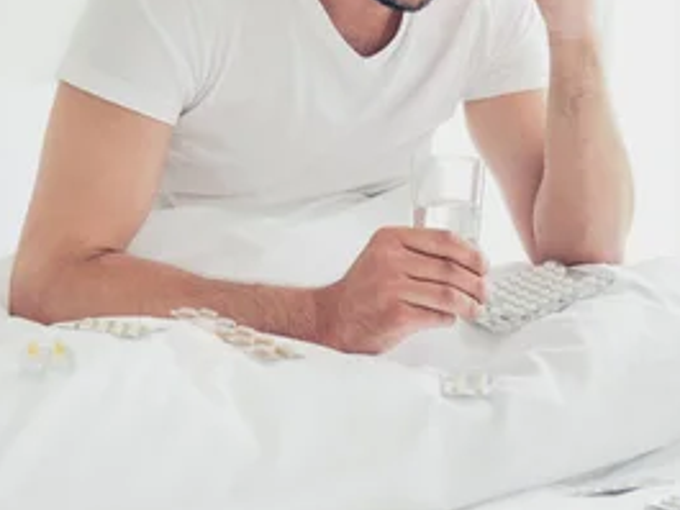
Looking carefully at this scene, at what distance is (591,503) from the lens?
1190 mm

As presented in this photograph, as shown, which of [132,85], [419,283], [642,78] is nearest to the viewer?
[419,283]

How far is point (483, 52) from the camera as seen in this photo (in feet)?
6.76

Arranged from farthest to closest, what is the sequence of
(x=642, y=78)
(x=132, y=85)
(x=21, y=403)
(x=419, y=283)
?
(x=642, y=78) > (x=132, y=85) > (x=419, y=283) > (x=21, y=403)

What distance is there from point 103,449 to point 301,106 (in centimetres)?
84

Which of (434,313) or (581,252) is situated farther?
(581,252)

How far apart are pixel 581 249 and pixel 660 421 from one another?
67 cm

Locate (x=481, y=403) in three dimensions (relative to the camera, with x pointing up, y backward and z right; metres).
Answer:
(-0.11, -1.22, 0.11)

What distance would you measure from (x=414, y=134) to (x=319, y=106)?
0.15m

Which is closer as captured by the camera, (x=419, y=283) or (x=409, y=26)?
(x=419, y=283)

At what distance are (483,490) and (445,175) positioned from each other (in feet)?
1.11

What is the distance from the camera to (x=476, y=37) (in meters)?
2.04

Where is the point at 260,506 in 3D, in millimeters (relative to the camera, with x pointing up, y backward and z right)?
(-174, -1110, -55)

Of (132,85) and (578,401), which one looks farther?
(132,85)

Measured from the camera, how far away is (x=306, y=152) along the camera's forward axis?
188 cm

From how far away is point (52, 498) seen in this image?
1.04m

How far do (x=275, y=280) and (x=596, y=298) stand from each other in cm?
35

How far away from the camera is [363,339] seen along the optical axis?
1.45 metres

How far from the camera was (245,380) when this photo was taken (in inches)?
47.1

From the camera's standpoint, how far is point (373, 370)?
1242 mm

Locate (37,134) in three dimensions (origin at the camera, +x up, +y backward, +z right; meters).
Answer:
(0.25, -3.32, -0.63)

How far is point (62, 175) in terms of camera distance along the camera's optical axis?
170cm

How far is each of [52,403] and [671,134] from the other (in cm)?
328
